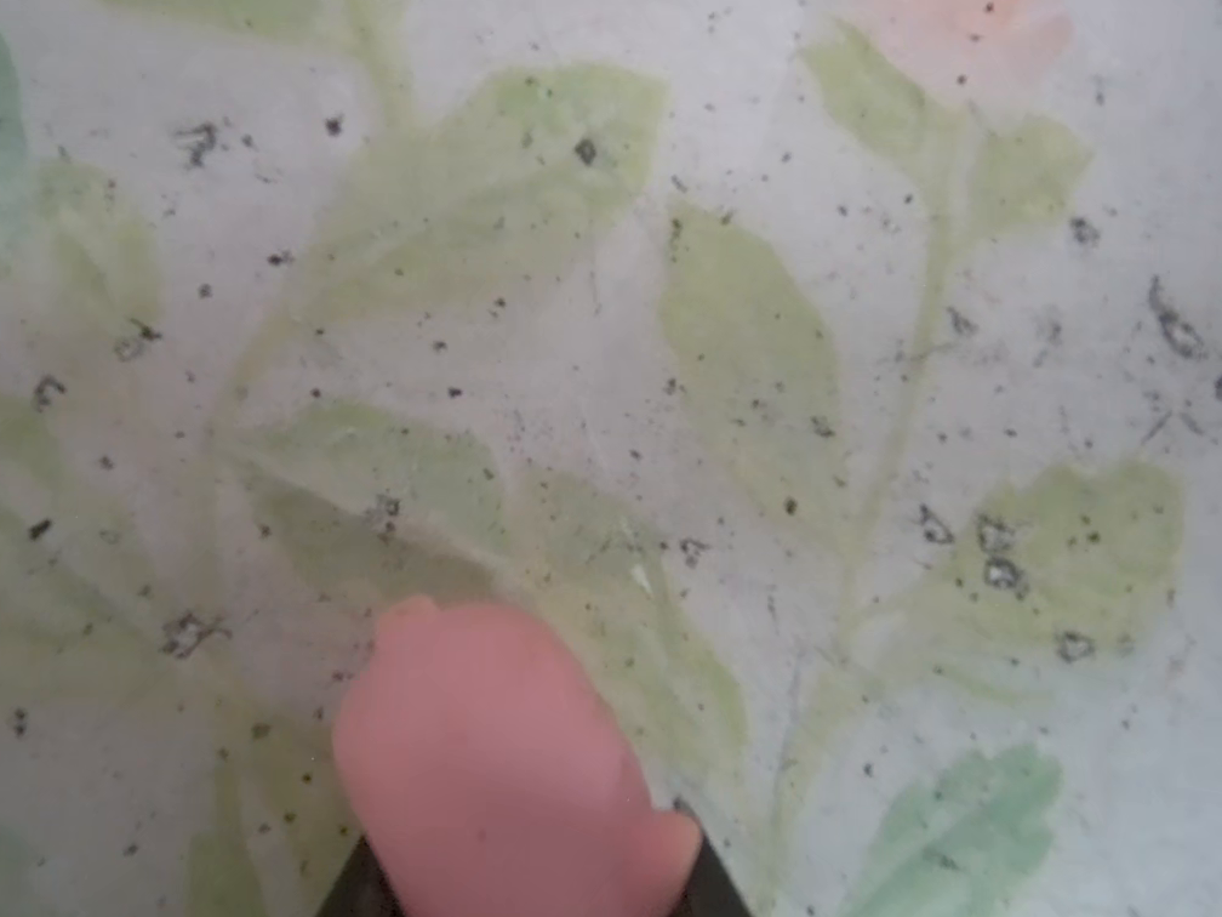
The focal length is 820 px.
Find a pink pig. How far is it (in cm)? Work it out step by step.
Position in the image: (535, 860)
Edges: (382, 868), (648, 793)
Size in the image = sqrt((648 - 382)**2 + (868 - 793)**2) = 276 px
Real size ~ 2.8 cm
Depth = focal length * real size / size in the image = 820 * 2.8 / 276 = 8.3 cm
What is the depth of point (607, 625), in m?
0.110
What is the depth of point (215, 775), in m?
0.097
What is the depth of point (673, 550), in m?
0.113
